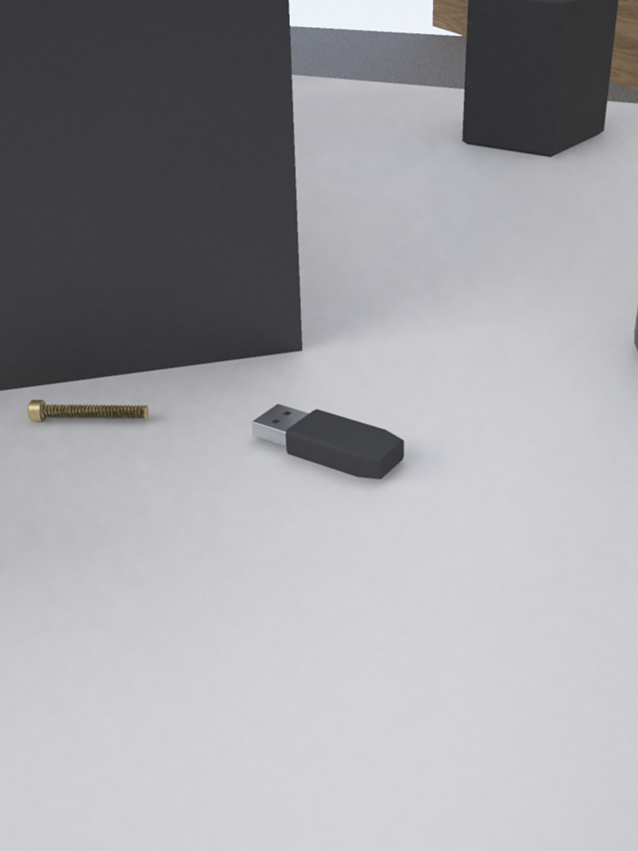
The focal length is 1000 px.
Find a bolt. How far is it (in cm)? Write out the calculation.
Location: (83, 410)
Edge pixels: (27, 410), (148, 410)
Size in pixels = 148 - 27 = 121 px
Physical size ≈ 3.4 cm
Distance = focal length × physical size / size in pixels = 1000 × 3.4 / 121 = 28.1 cm
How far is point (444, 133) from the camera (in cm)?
56.2
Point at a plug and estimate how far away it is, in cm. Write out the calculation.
Location: (331, 440)
Edge pixels: (257, 419), (399, 461)
Size in pixels = √((399 - 257)² + (461 - 419)²) = 148 px
Physical size ≈ 4.1 cm
Distance = focal length × physical size / size in pixels = 1000 × 4.1 / 148 = 27.7 cm
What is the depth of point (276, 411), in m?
0.27
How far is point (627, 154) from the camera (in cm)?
51.2
